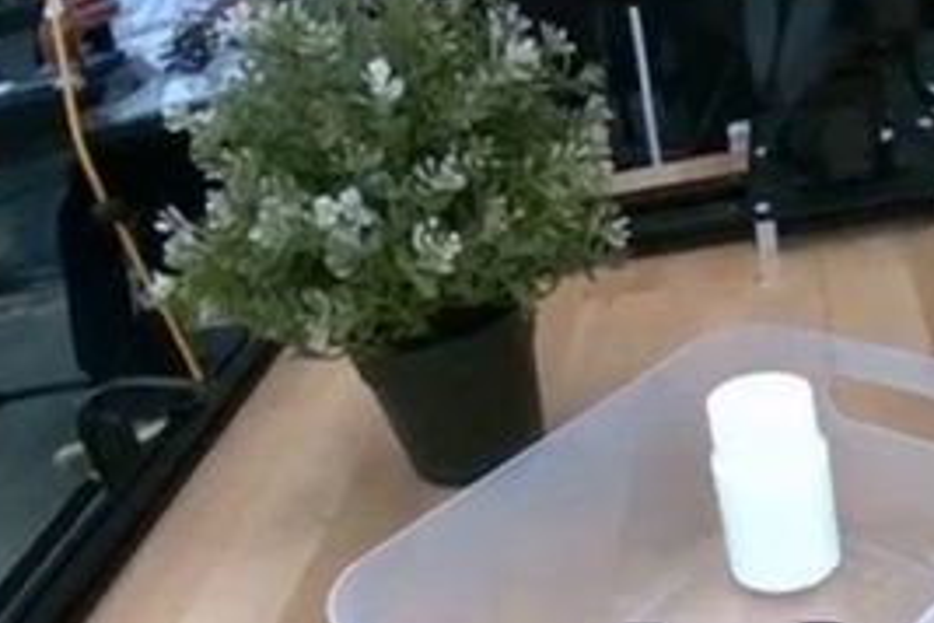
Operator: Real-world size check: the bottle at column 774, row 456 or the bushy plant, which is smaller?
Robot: The bottle
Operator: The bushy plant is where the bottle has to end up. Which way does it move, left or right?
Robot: Left
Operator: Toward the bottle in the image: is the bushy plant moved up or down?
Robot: Down
